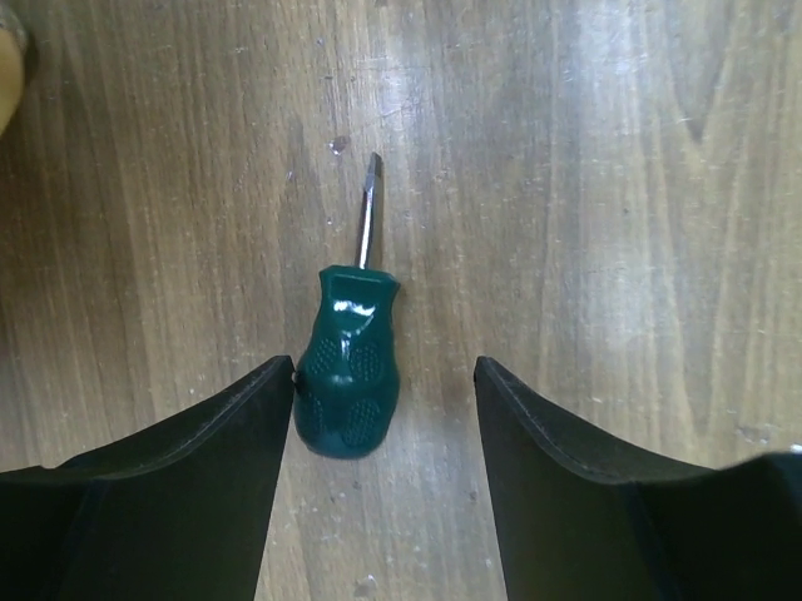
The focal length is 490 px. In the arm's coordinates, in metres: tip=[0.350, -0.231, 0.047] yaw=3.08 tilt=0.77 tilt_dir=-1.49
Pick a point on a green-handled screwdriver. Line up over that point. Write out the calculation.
Green-handled screwdriver: pixel (346, 378)
Spot straight below the gripper: (383, 368)
Offset right in the picture ≈ -0.011 m
Offset up in the picture ≈ -0.003 m
Picture right, in the arm's axes = (cos(yaw), sin(yaw)) = (cos(3.08), sin(3.08)) = (-0.998, 0.062)
Picture up, in the arm's axes = (-sin(yaw), cos(yaw)) = (-0.062, -0.998)
Move = offset right × picture right + offset up × picture up = -0.011 × (-0.998, 0.062) + (-0.003) × (-0.062, -0.998) = (0.011, 0.002) m
Target = tip + move = (0.350, -0.231) + (0.011, 0.002) = (0.361, -0.229) m
Distance to move = √(0.011² + 0.002²) = 0.011 m
Lined up before the move (within 0.02 m)? 0.011 < 0.02, so yes
